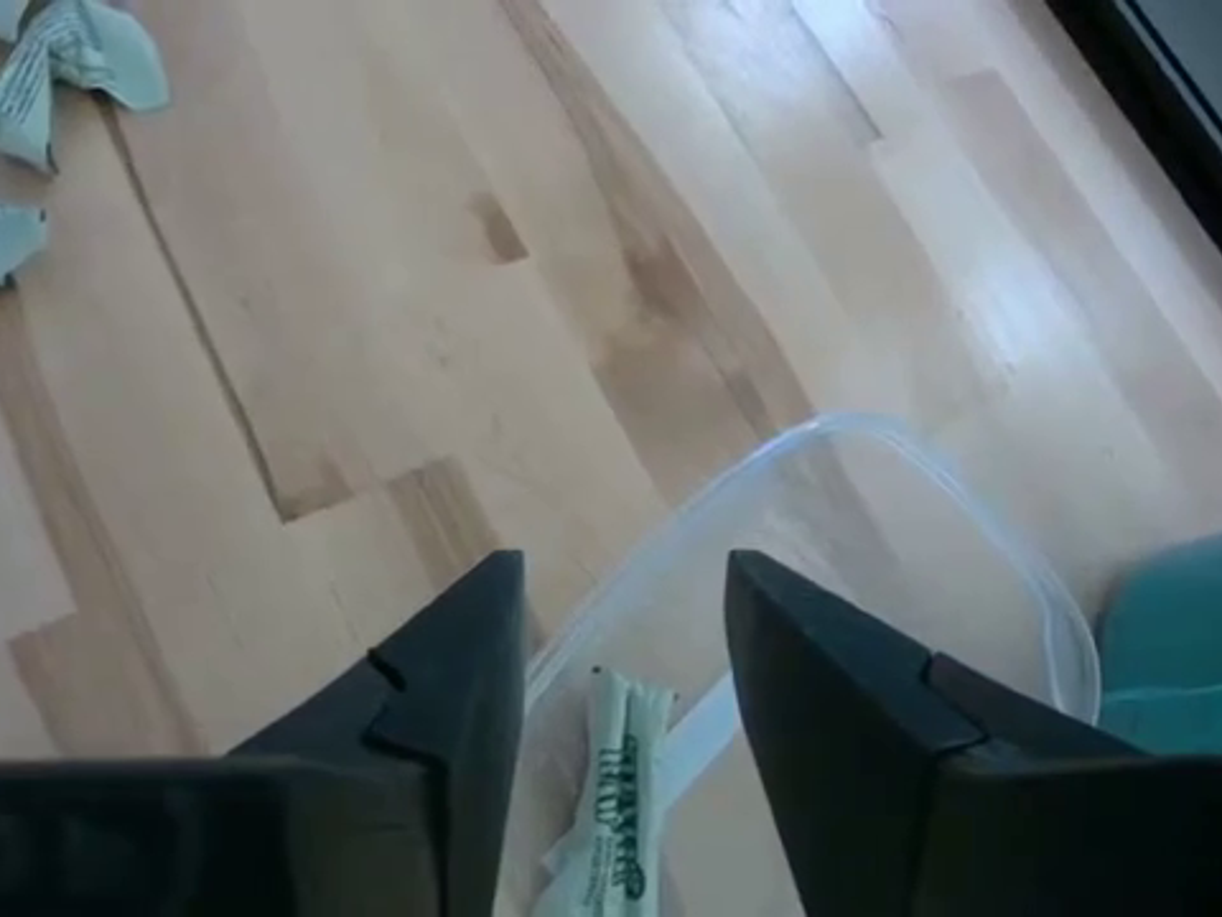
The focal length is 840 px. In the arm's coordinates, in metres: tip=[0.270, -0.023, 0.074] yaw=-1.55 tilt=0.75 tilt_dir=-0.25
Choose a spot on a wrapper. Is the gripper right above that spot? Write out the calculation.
Wrapper: at (617, 770)
Going straight down, the gripper lands at: (518, 670)
Gap right in the image: about 0.021 m
Gap up in the image: about -0.022 m
Image right, in the arm's axes = (cos(yaw), sin(yaw)) = (cos(-1.55), sin(-1.55)) = (0.021, -1.000)
Image up, in the arm's axes = (-sin(yaw), cos(yaw)) = (1.000, 0.021)
Move = gap right * image right + gap up * image up = 0.021 * (0.021, -1.000) + (-0.022) * (1.000, 0.021) = (-0.022, -0.021) m
Goal = tip + move = (0.270, -0.023) + (-0.022, -0.021) = (0.248, -0.044) m
Distance to move = sqrt((-0.022)^2 + (-0.021)^2) = 0.030 m
Lined up (within 0.02 m)? 0.030 >= 0.02, so no
